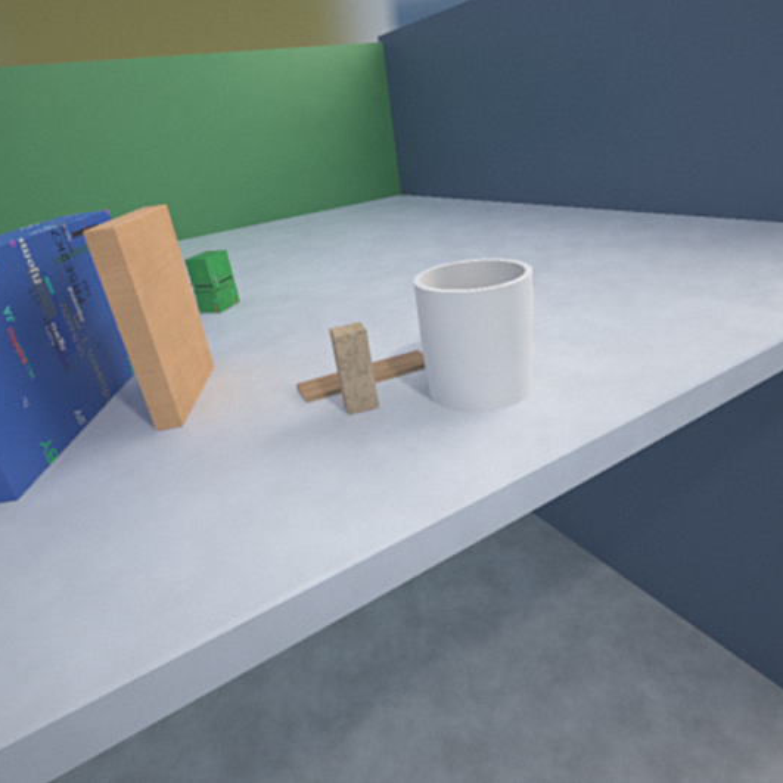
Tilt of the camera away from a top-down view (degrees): 64
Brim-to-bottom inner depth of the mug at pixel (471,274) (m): 0.079
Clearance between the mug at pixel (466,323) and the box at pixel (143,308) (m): 0.176
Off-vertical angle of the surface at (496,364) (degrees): 2
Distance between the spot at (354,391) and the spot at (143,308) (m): 0.147
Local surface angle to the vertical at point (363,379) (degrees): 0
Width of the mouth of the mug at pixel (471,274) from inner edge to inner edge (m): 0.068
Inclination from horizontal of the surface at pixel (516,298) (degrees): 90
